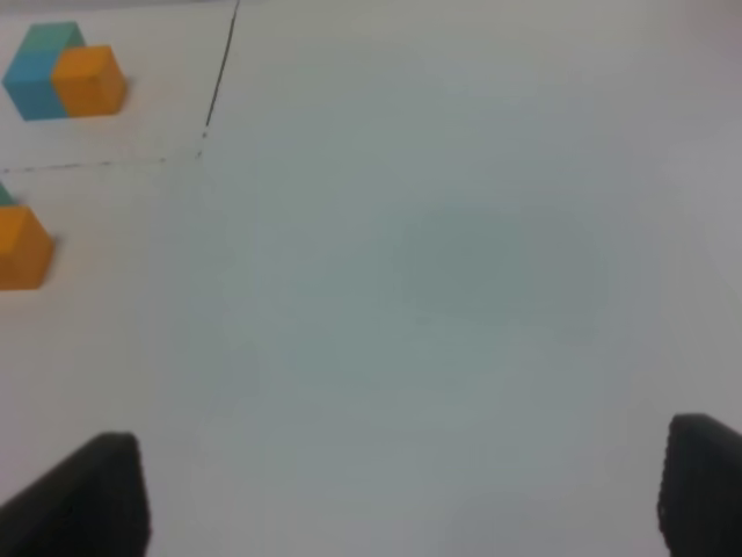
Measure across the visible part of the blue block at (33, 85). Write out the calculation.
Actual size ≈ 5.0 cm
Edge pixels: (29, 52), (37, 118)
Apparent size = √((37 − 29)² + (118 − 52)²) = 66 px
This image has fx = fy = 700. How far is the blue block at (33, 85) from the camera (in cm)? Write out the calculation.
Distance from the camera = focal length × actual size ÷ apparent size = 700 × 5.0 ÷ 66 = 53.0 cm
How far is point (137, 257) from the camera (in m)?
0.461
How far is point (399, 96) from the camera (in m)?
0.553
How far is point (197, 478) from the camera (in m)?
0.363
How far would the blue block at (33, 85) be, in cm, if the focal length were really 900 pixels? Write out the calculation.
Distance from the camera = focal length × actual size ÷ apparent size = 900 × 5.0 ÷ 66 = 68.2 cm
